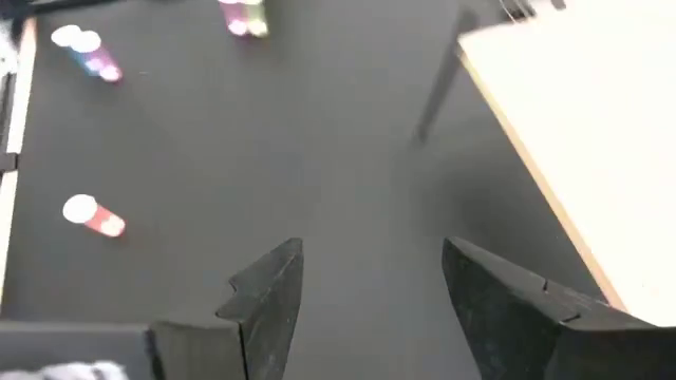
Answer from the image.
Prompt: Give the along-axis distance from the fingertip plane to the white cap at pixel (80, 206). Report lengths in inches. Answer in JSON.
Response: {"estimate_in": 7.9}

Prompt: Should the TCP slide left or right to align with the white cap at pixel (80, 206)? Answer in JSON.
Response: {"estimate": "left"}

